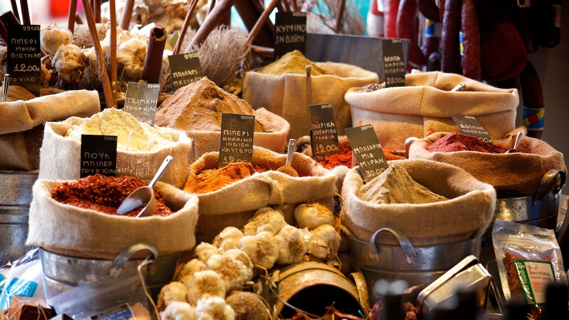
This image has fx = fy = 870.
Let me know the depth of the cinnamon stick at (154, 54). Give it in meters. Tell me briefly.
The depth of the cinnamon stick at (154, 54) is 1.710 m.

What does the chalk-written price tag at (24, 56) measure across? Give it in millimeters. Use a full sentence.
The true width of the chalk-written price tag at (24, 56) is 61 mm.

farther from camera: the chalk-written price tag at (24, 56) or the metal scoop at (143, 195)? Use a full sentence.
Looking at the chalk-written price tag at (24, 56) and the metal scoop at (143, 195), the one further back is the chalk-written price tag.

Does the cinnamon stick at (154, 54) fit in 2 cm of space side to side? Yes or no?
No

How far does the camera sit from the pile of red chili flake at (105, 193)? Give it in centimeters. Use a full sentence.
The distance between the lens and the pile of red chili flake at (105, 193) is 125.2 cm.

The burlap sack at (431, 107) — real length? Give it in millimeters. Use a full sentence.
The estimated length of the burlap sack at (431, 107) is 348 mm.

